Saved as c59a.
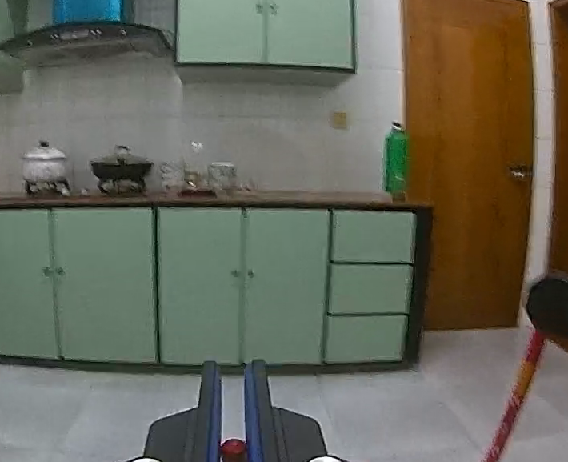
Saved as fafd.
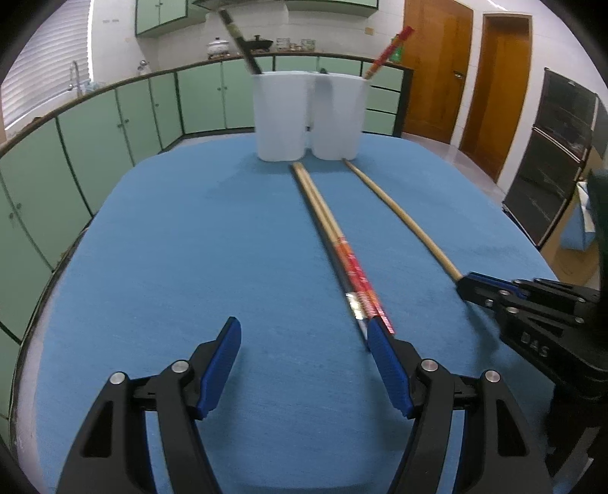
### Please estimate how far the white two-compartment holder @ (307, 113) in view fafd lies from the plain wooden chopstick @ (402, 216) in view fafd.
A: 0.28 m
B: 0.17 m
B

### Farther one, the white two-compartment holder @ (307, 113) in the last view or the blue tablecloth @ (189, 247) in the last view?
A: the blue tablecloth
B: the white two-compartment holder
B

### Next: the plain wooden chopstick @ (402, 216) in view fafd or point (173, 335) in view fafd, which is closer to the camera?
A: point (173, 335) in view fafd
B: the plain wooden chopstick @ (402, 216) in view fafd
A

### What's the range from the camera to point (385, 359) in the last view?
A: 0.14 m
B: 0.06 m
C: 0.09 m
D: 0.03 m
C

